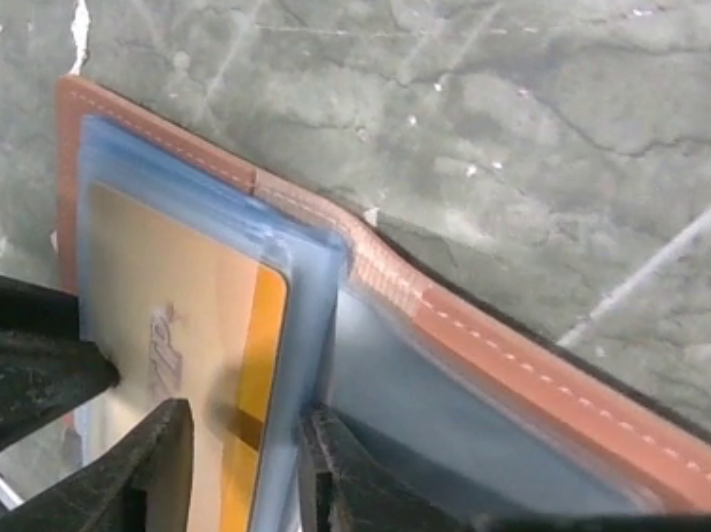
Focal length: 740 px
> Between the gold credit card located at [187, 312] and the wallet located at [489, 421], which has the larger pixel column number, counting from the image's left edge: the gold credit card located at [187, 312] or the wallet located at [489, 421]?
the wallet
> True or false: from the camera, it is false that the wallet located at [489, 421] is right of the gold credit card located at [187, 312]?
false
